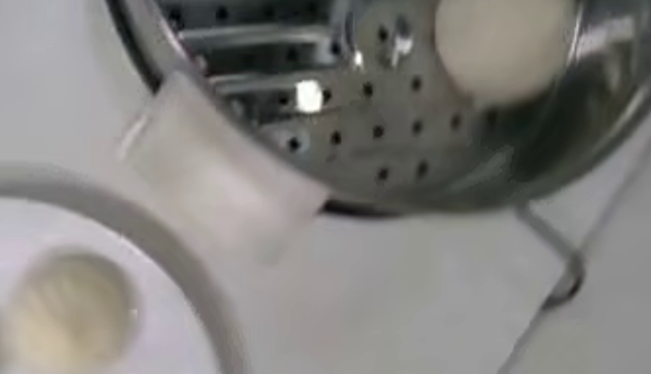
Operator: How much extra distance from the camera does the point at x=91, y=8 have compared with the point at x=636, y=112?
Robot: by 0.098 m
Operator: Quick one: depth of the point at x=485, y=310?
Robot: Maybe 0.549 m.
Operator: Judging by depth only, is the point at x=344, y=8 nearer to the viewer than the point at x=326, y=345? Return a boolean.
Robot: True
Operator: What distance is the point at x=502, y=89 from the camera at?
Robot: Close to 0.375 m.
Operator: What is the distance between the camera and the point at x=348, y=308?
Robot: Maybe 0.498 m.
